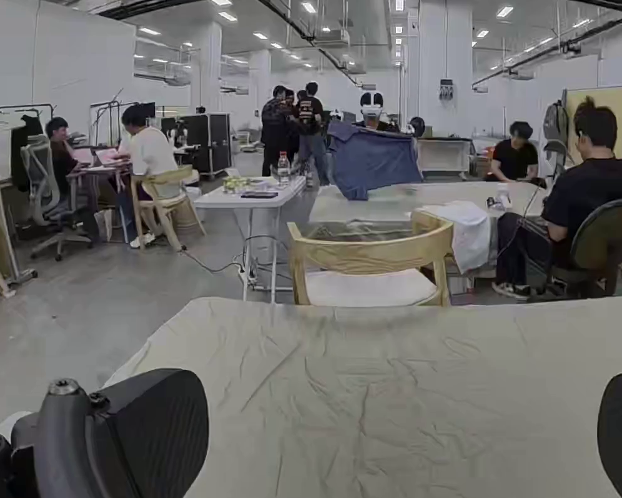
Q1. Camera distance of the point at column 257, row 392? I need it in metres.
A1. Roughly 0.76 meters.

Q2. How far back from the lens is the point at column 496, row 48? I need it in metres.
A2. Roughly 6.41 meters.

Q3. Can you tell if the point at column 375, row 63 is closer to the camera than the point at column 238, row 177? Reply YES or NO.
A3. NO

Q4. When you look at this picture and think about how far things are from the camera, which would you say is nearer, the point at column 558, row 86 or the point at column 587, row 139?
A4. The point at column 587, row 139.

